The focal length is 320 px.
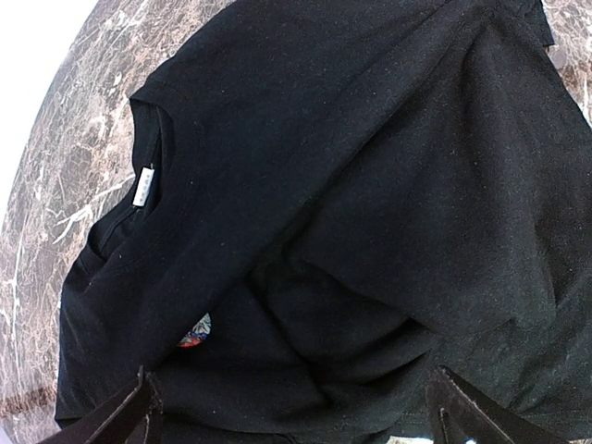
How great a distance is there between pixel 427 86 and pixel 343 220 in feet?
0.36

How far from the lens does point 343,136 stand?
17.0 centimetres

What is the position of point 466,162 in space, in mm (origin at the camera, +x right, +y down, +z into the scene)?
(99, -34, 154)

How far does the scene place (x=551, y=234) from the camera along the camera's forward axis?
140mm

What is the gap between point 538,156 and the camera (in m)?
0.15

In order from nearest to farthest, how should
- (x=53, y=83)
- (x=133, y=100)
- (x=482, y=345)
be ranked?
(x=482, y=345) → (x=133, y=100) → (x=53, y=83)

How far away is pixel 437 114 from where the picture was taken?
176mm

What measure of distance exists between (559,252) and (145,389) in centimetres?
20.9

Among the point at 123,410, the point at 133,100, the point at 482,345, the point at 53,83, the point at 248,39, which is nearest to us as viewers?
the point at 123,410

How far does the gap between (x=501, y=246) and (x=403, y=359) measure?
0.252ft

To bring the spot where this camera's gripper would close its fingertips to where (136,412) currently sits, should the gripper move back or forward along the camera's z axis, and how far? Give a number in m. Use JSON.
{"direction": "back", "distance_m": 0.017}

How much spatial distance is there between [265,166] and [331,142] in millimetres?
50

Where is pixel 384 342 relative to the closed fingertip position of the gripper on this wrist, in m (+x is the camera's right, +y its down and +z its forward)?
(0.048, 0.009, 0.062)

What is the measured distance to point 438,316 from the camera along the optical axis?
5.19 inches

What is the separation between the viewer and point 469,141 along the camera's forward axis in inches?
6.22

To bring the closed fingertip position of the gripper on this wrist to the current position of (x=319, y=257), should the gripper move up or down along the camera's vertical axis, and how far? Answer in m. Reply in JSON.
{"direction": "up", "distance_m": 0.036}

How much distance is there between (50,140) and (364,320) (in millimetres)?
404

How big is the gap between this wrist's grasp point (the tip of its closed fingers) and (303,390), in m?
0.07

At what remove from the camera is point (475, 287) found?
12.8 cm

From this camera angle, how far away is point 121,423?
6.6 cm

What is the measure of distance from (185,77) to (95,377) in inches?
10.06

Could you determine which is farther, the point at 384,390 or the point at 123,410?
the point at 384,390

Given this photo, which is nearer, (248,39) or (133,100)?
(248,39)

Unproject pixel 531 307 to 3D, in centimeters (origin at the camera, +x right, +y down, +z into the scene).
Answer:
(12.4, 4.3, 12.5)

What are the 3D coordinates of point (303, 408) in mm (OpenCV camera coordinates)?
(8, 97, 146)

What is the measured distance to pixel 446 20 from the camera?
0.16m

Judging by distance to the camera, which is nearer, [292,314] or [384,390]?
[384,390]
